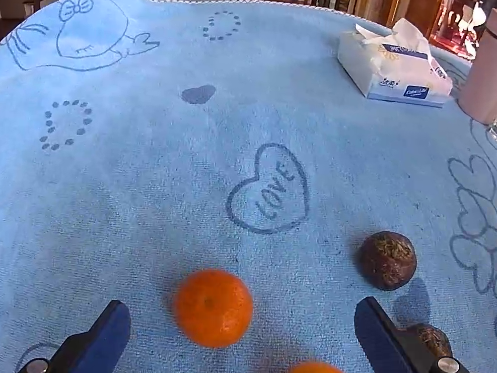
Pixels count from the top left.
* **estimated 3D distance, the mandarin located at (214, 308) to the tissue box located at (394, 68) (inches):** 11.9
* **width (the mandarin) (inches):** 1.5
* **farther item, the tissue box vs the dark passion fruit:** tissue box
